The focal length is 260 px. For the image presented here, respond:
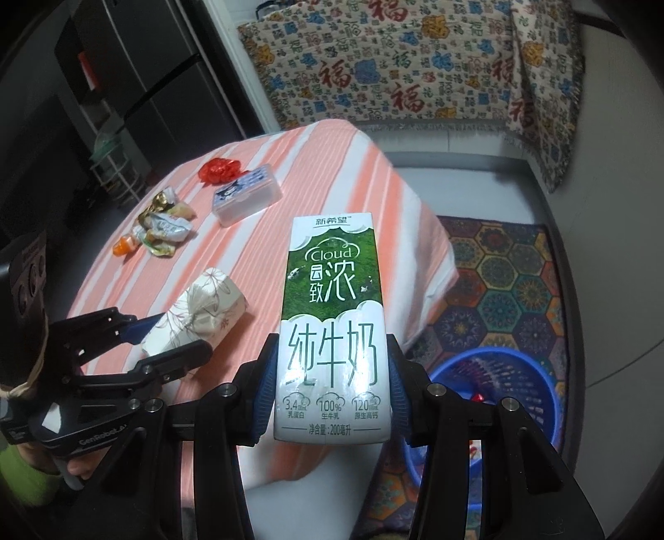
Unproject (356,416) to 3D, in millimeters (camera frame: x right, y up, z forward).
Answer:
(9, -47, 76)

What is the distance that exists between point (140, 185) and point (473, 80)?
8.087 ft

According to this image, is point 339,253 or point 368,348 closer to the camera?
point 368,348

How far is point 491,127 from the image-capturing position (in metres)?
0.694

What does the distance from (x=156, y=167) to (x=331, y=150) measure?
1.571 metres

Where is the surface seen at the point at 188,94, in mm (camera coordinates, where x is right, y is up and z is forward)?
(-646, 827, 823)

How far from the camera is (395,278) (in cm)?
18.6

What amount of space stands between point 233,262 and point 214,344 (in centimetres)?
11.9

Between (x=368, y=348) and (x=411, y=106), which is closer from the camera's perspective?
(x=368, y=348)

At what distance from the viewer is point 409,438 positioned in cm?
6.1

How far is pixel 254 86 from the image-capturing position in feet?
2.584

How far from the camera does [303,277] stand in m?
0.109

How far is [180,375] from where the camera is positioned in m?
0.112

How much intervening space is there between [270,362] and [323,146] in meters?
0.336

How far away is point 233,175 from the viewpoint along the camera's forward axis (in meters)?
0.359

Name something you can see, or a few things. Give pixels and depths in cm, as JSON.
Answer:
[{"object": "blue basket", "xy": [511, 374], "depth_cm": 33.7}, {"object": "patterned rug", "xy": [498, 283], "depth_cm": 62.2}]

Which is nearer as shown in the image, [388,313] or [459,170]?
[388,313]

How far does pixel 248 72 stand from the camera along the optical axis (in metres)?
0.733
